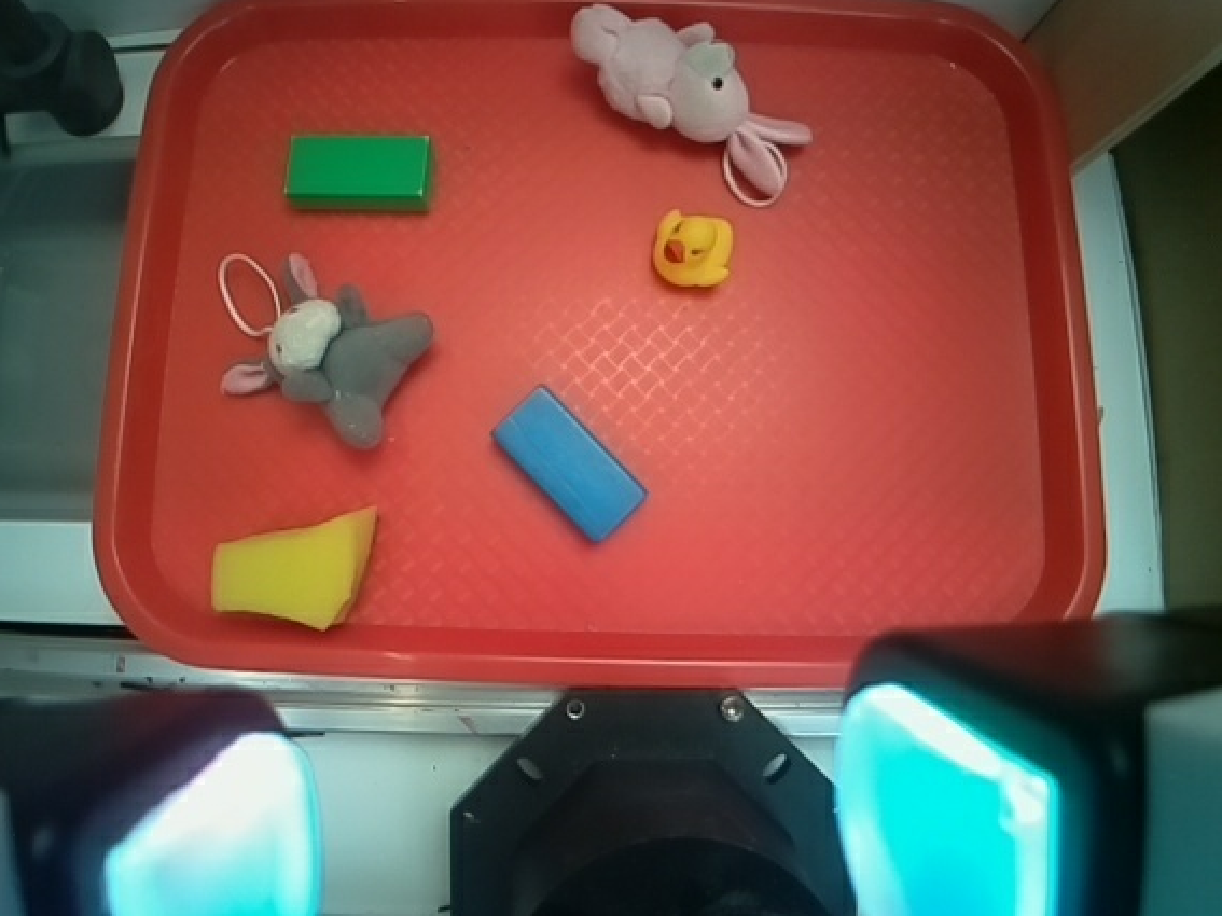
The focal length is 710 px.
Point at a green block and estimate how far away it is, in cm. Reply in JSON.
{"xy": [339, 171], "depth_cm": 29.5}
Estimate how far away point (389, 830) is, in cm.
27.7
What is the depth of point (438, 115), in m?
0.31
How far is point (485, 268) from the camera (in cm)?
29.9
